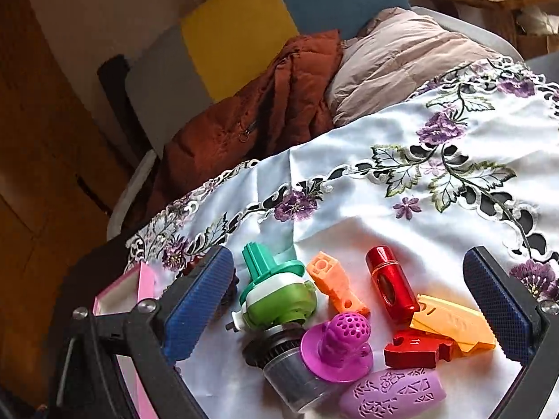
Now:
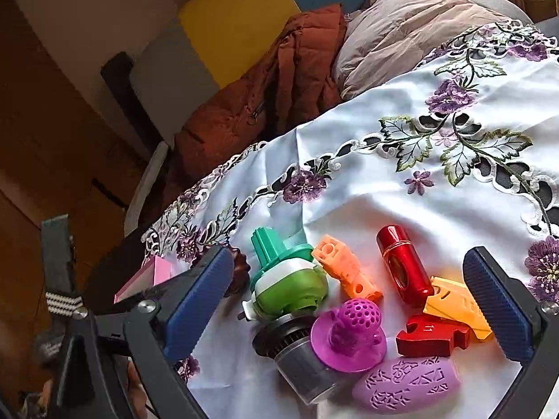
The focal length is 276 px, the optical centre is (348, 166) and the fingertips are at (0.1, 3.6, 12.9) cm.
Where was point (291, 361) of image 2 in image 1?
[280, 370]
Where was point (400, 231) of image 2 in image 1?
[388, 252]
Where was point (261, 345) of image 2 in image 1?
[250, 354]
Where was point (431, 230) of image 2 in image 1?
[417, 252]
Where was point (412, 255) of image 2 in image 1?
[399, 274]
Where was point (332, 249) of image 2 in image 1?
[326, 265]
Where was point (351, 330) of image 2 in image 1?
[342, 340]
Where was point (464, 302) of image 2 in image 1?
[449, 317]
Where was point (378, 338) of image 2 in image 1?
[366, 350]
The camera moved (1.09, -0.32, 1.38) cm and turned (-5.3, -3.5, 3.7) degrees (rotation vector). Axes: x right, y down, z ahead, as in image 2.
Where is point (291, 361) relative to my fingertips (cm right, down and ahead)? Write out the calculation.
Match in image 1: (280, 370)
Lens distortion: too large to triangulate
Depth: about 15.6 cm
Right of the camera: about -4.0 cm
Down from the camera: about 13.8 cm
Offset = (right, down, depth) - fingertips = (-4.0, 13.8, 15.6) - (0.1, 3.6, 12.9) = (-4.1, 10.2, 2.7) cm
Between the fingers? no
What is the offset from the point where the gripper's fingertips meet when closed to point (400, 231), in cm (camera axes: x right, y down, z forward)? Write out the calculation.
Match in image 1: (388, 252)
Lens distortion: small
Corrected for the turn = (388, 252) rotated by (5.3, 3.5, -3.7) degrees = (409, 222)
Disparity in x = 409 - 400 = 9 px, too small to triangulate
Depth: about 21.9 cm
Right of the camera: about 4.3 cm
Down from the camera: about 5.3 cm
Offset = (right, down, depth) - fingertips = (4.3, 5.3, 21.9) - (0.1, 3.6, 12.9) = (4.2, 1.7, 9.0) cm
Between the fingers? no
